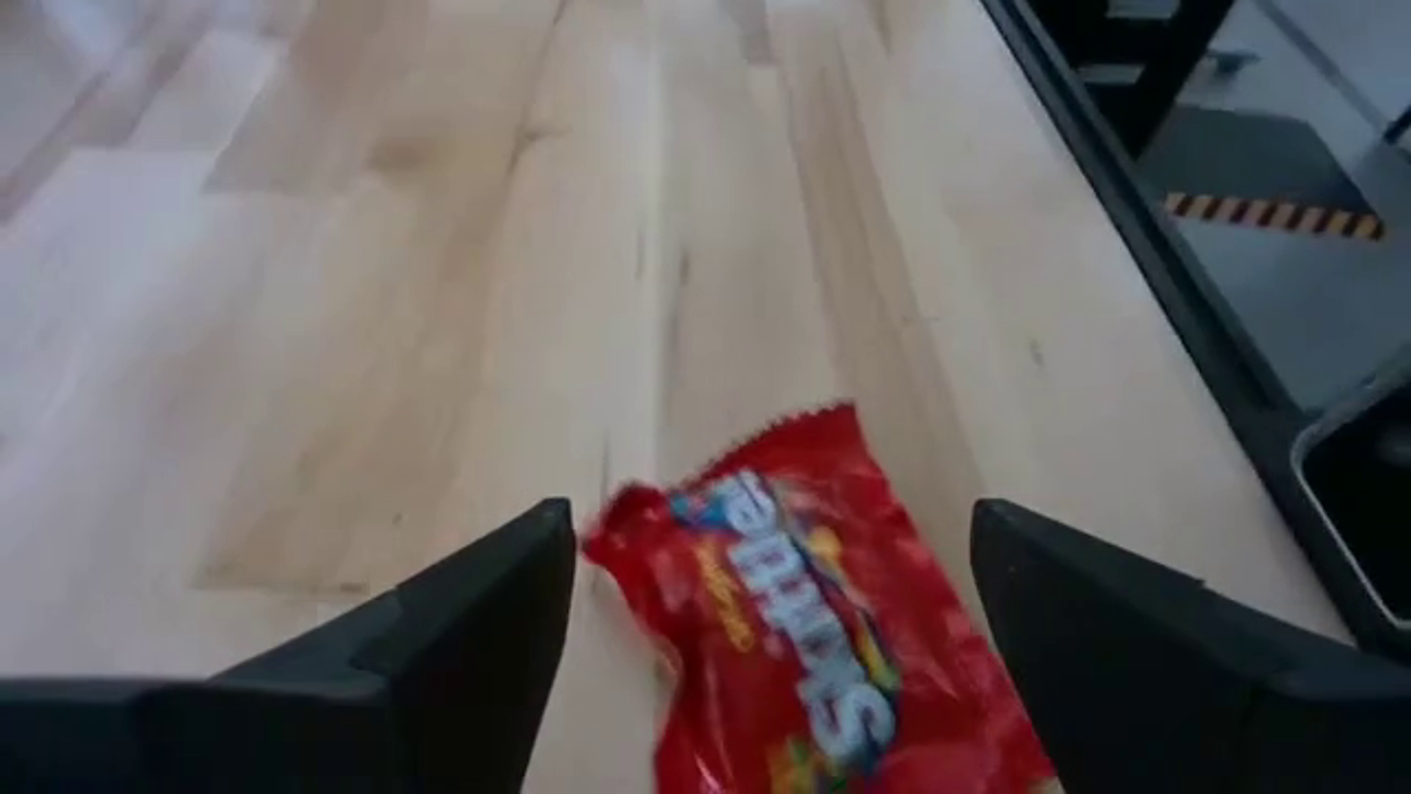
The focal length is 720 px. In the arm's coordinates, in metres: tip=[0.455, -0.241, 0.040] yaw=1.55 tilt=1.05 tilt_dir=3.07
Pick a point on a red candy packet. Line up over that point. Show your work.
Red candy packet: at (845, 693)
Where the gripper would land: (758, 587)
Gap right in the picture ≈ 0.014 m
Gap up in the picture ≈ -0.016 m
Picture right, in the arm's axes = (cos(yaw), sin(yaw)) = (cos(1.55), sin(1.55)) = (0.021, 1.000)
Picture up, in the arm's axes = (-sin(yaw), cos(yaw)) = (-1.000, 0.021)
Move = gap right × picture right + gap up × picture up = 0.014 × (0.021, 1.000) + (-0.016) × (-1.000, 0.021) = (0.016, 0.014) m
Goal = tip + move = (0.455, -0.241) + (0.016, 0.014) = (0.471, -0.227) m
Length of the move = √(0.016² + 0.014²) = 0.021 m
Lined up to begin with (within 0.02 m)? 0.021 ≥ 0.02, so no
